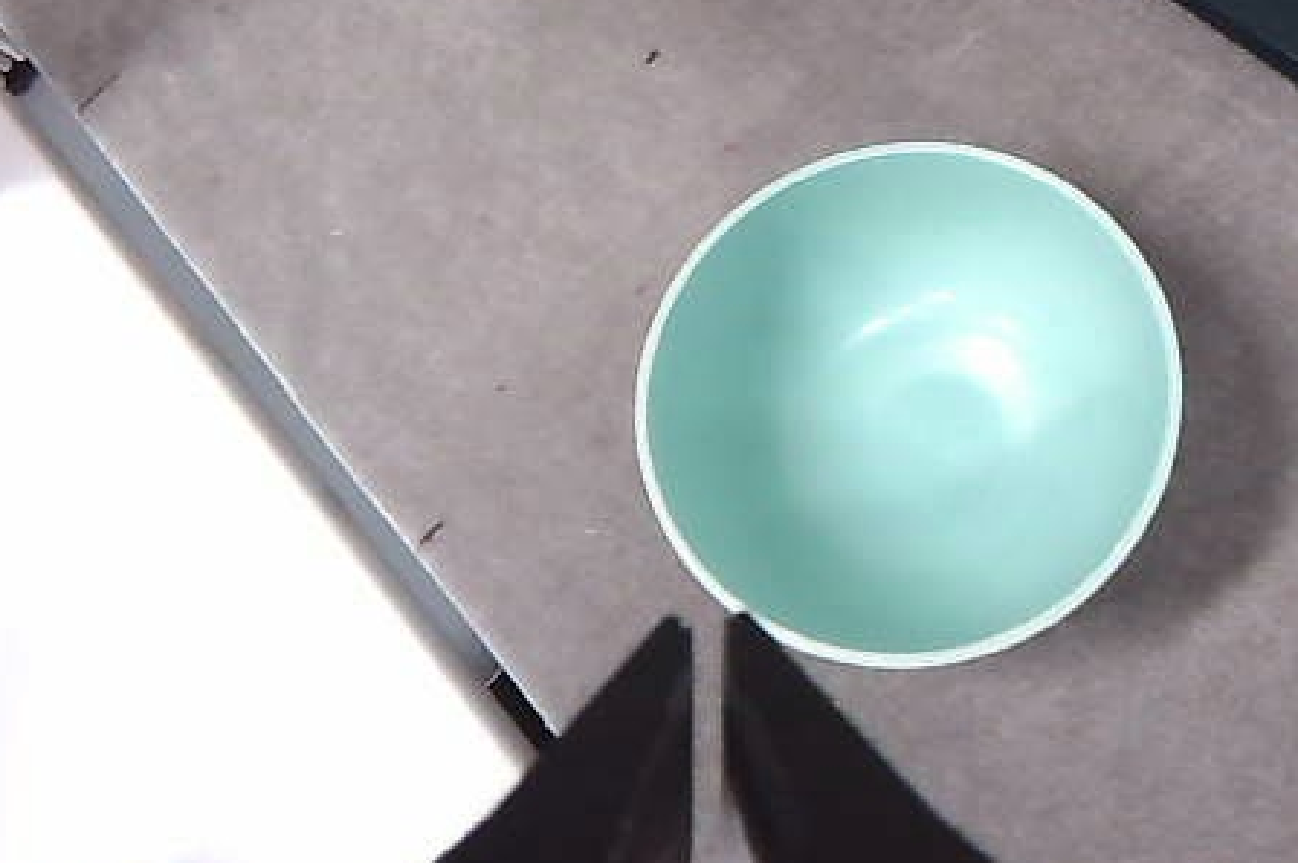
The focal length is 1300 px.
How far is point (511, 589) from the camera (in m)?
0.358
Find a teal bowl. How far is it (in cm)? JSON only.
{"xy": [905, 406], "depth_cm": 33.8}
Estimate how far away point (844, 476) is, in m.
0.334
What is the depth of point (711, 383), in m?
0.321
